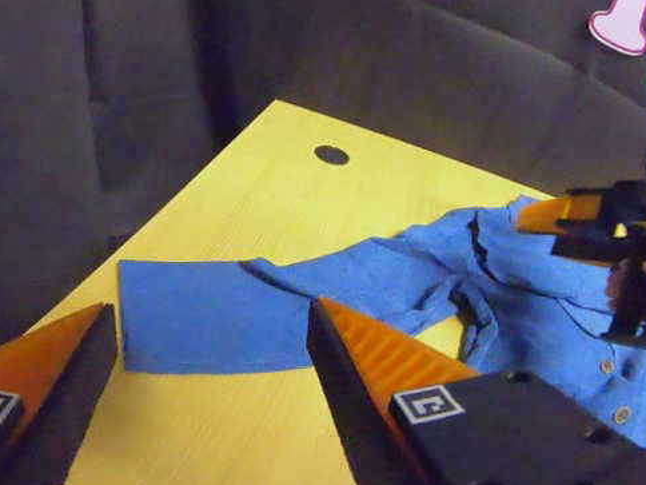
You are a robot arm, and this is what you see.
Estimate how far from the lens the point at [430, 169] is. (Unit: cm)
70.5 cm
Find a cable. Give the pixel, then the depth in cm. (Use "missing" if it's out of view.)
missing
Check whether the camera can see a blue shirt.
yes
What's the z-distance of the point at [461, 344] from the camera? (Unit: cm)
42.2 cm
